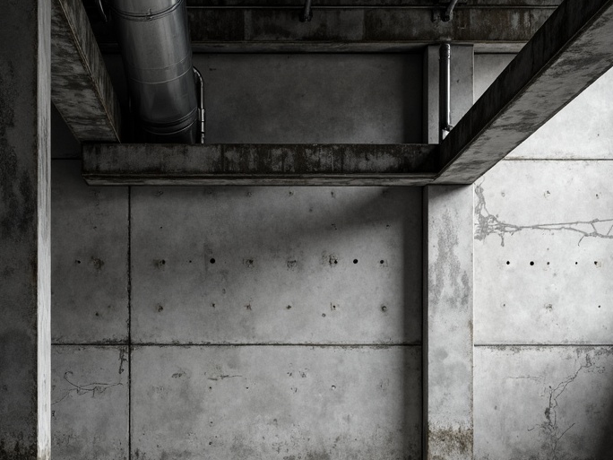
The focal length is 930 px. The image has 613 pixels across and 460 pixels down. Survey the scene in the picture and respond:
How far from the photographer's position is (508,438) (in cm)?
1383

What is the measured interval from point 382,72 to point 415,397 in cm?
486

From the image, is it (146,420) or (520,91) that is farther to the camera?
(146,420)

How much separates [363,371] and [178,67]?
5.31m

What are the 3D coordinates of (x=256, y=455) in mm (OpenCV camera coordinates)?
(-717, 3281, 13361)

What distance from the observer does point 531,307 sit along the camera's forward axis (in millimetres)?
14098

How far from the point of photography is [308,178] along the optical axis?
12.8 meters

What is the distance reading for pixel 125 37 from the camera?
32.8 ft

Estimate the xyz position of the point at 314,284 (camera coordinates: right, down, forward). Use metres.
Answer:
(0.11, 0.81, 13.77)

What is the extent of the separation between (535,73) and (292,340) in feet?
19.8

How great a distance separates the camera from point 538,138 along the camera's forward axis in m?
14.4

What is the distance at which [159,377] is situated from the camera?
1335cm

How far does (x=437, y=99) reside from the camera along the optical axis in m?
14.1

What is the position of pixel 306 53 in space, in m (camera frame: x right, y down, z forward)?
(-0.02, -2.63, 14.16)

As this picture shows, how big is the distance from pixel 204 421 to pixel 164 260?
7.99 ft

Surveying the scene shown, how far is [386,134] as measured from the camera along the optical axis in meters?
14.2

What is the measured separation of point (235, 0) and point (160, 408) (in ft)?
19.5

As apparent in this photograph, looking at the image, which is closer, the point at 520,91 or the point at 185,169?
the point at 520,91

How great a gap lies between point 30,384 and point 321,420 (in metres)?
6.49

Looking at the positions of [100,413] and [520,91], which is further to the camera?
[100,413]

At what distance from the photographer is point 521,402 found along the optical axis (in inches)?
548
